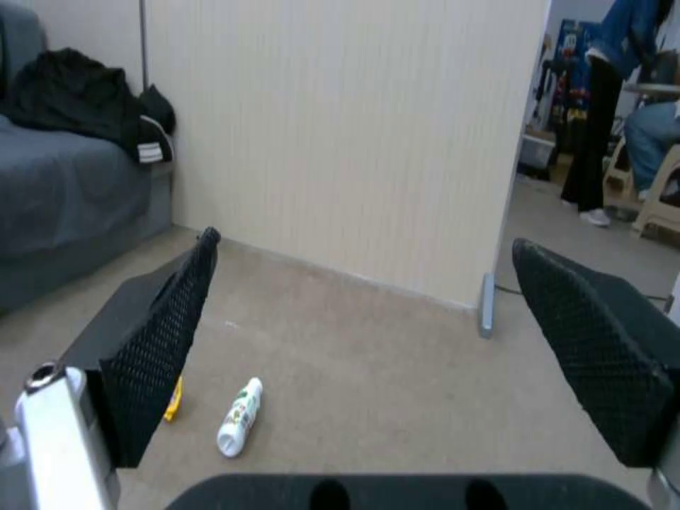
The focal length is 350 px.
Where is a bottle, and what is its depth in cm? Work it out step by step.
Pixel: (232, 433)
Opposite edges: (229, 411), (252, 422)
Size in pixels = √((252 − 229)² + (422 − 411)²) = 25 px
True size ≈ 4.5 cm
Distance = focal length × true size ÷ size in pixels = 350 × 4.5 ÷ 25 = 63.0 cm
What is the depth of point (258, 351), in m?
0.85
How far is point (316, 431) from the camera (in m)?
0.69
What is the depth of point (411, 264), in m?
1.17
